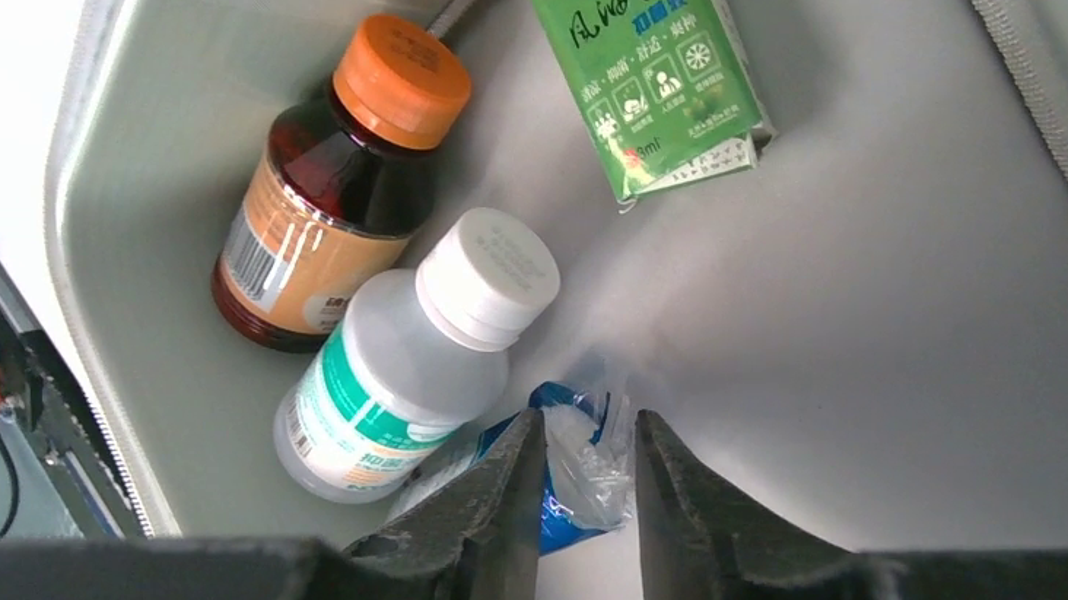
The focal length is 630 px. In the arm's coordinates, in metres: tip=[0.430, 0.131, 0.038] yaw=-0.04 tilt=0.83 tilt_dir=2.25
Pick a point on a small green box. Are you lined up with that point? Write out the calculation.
Small green box: pixel (648, 50)
Where the gripper would land if lowered vertically: (619, 403)
Offset right in the picture ≈ 0.016 m
Offset up in the picture ≈ 0.080 m
Picture right, in the arm's axes = (cos(yaw), sin(yaw)) = (cos(-0.04), sin(-0.04)) = (0.999, -0.040)
Picture up, in the arm's axes = (-sin(yaw), cos(yaw)) = (0.040, 0.999)
Move = offset right * picture right + offset up * picture up = 0.016 * (0.999, -0.040) + 0.080 * (0.040, 0.999) = (0.019, 0.079) m
Goal = tip + move = (0.430, 0.131) + (0.019, 0.079) = (0.449, 0.210) m
Distance to move = sqrt(0.019^2 + 0.079^2) = 0.081 m
Lined up (within 0.02 m)? 0.081 >= 0.02, so no
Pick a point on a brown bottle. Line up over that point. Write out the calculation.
Brown bottle: pixel (334, 209)
Where the gripper would land if lowered vertically: (619, 403)
Offset right in the picture ≈ -0.064 m
Offset up in the picture ≈ 0.047 m
Picture right, in the arm's axes = (cos(yaw), sin(yaw)) = (cos(-0.04), sin(-0.04)) = (0.999, -0.040)
Picture up, in the arm's axes = (-sin(yaw), cos(yaw)) = (0.040, 0.999)
Move = offset right * picture right + offset up * picture up = -0.064 * (0.999, -0.040) + 0.047 * (0.040, 0.999) = (-0.062, 0.050) m
Goal = tip + move = (0.430, 0.131) + (-0.062, 0.050) = (0.368, 0.181) m
Distance to move = sqrt((-0.062)^2 + 0.050^2) = 0.080 m
Lined up before moving (within 0.02 m)? 0.080 >= 0.02, so no
